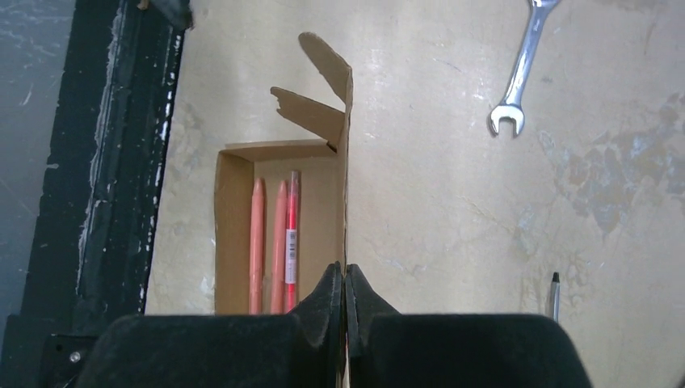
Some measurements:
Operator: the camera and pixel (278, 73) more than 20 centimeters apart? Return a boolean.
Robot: true
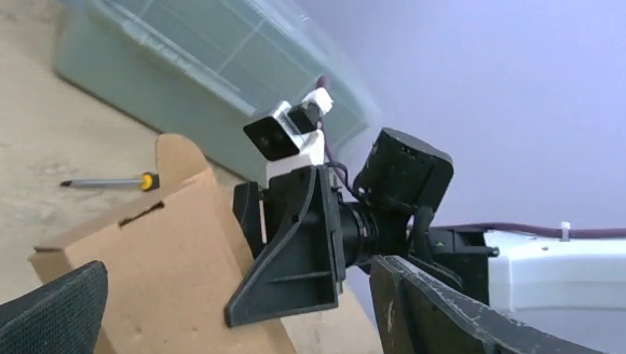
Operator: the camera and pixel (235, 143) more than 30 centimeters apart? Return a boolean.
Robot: true
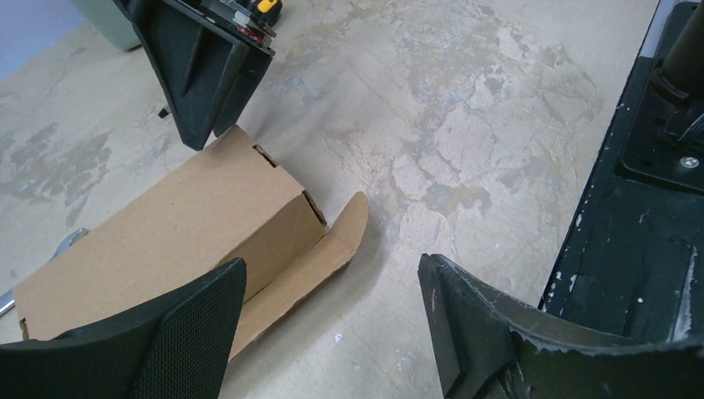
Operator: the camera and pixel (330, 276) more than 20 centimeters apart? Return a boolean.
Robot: true
